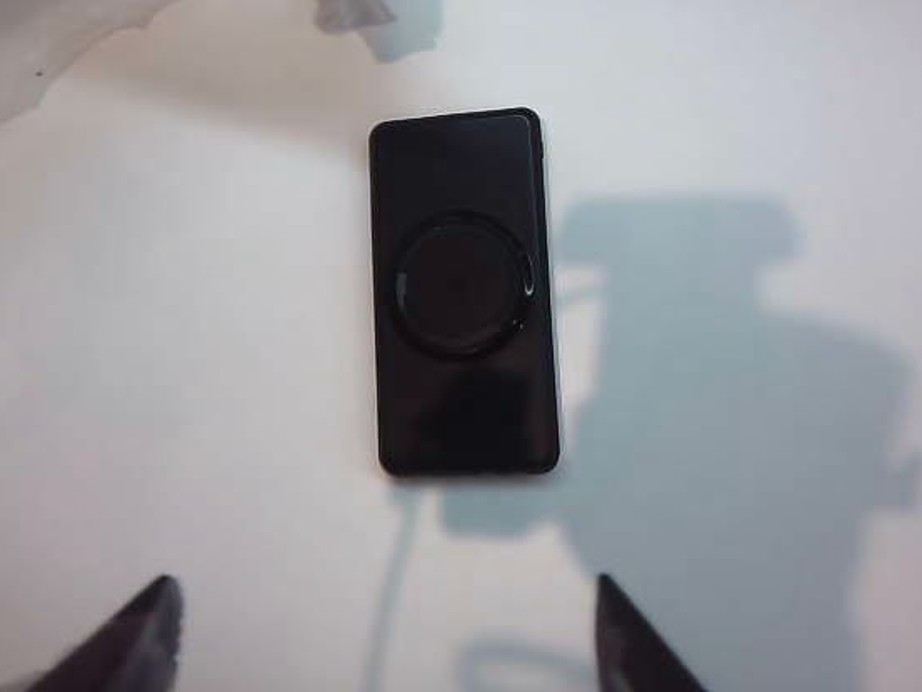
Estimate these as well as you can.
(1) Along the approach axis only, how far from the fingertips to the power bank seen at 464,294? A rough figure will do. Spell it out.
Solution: One hundred eighty-four millimetres.
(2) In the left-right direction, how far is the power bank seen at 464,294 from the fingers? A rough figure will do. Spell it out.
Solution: Eight millimetres right.
